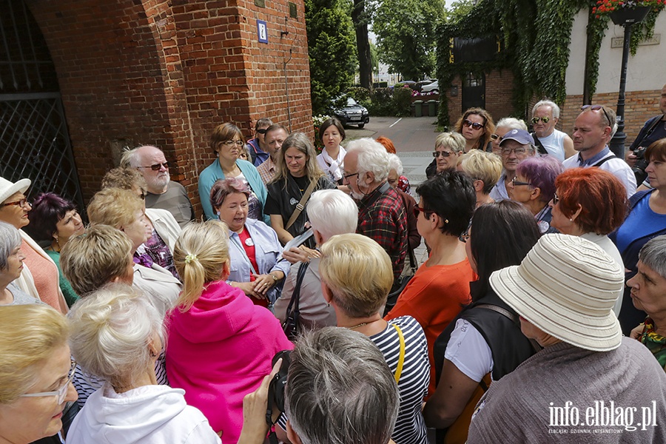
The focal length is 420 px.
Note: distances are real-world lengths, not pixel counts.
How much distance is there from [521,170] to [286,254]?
1.82 m

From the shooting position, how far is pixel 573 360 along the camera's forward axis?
129cm

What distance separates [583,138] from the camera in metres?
3.88

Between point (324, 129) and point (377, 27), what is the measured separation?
3299cm

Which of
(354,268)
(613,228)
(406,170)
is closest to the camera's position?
(354,268)

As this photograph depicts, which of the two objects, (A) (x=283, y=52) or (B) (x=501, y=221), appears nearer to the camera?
(B) (x=501, y=221)

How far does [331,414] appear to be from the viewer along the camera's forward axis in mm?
1074

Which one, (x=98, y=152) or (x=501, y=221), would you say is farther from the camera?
(x=98, y=152)

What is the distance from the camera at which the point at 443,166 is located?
14.1 ft

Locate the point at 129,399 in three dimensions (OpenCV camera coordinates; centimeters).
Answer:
(-69, 61, 142)

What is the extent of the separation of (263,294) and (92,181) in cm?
422

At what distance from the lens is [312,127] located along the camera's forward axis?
24.2 ft

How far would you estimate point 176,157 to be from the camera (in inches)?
211

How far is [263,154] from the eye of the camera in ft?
17.3

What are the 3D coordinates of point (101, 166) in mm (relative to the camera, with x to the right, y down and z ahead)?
(-3188, -768, 5707)

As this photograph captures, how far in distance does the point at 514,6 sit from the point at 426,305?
1680cm

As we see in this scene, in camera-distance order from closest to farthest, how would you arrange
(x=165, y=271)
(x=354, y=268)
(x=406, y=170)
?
(x=354, y=268), (x=165, y=271), (x=406, y=170)

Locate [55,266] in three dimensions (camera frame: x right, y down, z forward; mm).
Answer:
(-1815, 288, 2713)

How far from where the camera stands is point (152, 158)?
3.75 meters

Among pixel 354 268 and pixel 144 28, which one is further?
pixel 144 28

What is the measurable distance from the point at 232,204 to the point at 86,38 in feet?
12.3

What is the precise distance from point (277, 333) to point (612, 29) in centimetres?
1391

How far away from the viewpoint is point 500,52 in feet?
59.5
